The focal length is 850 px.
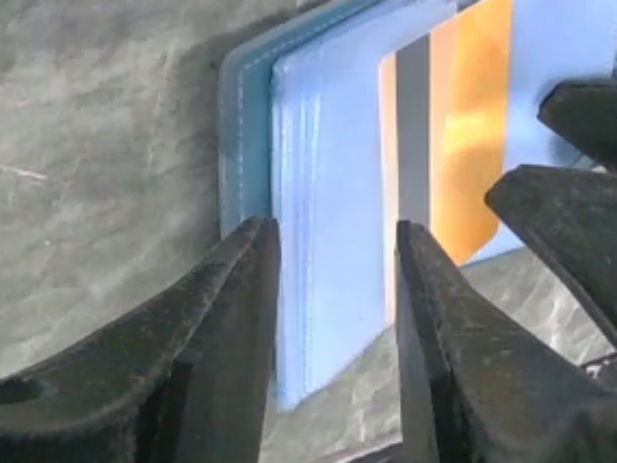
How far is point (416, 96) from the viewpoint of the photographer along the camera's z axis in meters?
0.212

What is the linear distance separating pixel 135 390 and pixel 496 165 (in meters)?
0.185

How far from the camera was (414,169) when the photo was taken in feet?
0.734

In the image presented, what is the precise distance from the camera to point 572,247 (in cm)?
19.6

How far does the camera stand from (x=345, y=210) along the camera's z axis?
21.2 centimetres

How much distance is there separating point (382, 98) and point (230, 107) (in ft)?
0.121

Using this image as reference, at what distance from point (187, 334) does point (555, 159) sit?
0.625 feet

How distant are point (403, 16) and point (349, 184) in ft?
0.142

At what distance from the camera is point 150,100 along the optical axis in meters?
0.197

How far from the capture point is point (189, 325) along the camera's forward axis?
97 mm

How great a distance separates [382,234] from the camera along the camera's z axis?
0.226 m

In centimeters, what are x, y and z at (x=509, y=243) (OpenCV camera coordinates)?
(6.9, 0.4, 28.7)

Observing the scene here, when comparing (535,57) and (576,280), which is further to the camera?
(535,57)

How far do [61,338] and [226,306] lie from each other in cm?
13.0

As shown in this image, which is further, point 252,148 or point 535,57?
point 535,57

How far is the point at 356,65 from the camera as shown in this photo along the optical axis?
19.4 cm

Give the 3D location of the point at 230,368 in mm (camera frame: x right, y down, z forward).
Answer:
(-7, 13, 86)

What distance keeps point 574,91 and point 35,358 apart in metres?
0.161

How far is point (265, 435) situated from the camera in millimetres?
89

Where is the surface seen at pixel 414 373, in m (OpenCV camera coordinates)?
(0.010, 0.013, 0.083)
